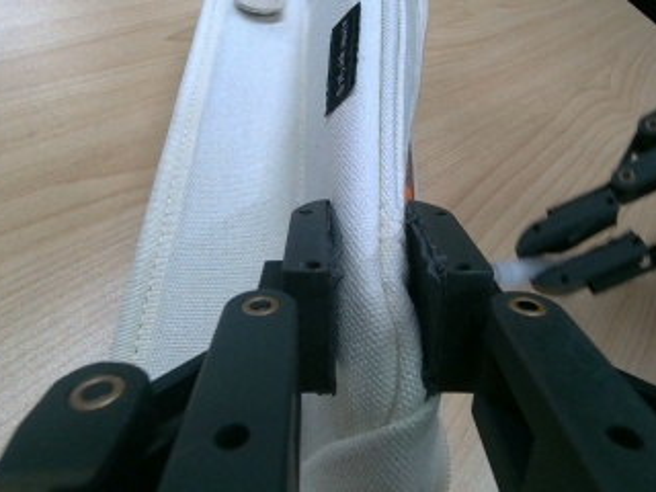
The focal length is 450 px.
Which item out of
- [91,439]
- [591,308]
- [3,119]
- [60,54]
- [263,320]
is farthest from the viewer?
[591,308]

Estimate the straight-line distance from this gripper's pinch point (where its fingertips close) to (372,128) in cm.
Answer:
3.3

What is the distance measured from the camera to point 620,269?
6.36 inches

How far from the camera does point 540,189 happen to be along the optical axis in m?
0.264

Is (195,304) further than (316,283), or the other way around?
(195,304)

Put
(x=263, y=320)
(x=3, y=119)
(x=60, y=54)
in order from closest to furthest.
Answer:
(x=263, y=320) < (x=3, y=119) < (x=60, y=54)

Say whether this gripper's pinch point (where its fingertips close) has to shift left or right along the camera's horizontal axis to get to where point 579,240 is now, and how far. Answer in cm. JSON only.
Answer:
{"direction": "right", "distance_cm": 9.0}

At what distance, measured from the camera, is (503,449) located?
70 mm

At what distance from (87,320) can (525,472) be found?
143 millimetres

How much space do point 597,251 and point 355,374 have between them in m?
0.120

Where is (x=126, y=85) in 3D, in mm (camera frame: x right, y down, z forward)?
(-92, -74, 205)

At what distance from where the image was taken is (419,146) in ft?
0.815

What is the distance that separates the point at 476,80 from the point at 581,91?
0.105 meters

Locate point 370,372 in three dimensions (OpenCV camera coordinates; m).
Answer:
(0.009, 0.026, 0.090)

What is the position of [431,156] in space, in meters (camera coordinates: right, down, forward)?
(0.058, -0.050, 0.247)

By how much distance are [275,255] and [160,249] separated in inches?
1.70

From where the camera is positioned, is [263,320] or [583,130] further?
[583,130]

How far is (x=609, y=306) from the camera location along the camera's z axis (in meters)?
0.235

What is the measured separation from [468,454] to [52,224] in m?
0.180

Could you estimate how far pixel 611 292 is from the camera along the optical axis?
0.792 feet

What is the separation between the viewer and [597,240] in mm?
253

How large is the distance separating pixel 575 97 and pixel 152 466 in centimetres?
37.2

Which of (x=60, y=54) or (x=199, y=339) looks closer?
(x=199, y=339)

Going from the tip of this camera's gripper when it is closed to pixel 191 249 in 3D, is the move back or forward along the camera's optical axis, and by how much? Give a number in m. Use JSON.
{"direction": "forward", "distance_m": 0.060}

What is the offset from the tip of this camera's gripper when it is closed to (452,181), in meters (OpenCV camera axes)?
(0.055, -0.038, 0.132)

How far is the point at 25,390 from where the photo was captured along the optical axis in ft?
0.455

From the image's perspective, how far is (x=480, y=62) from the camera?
31.1 cm
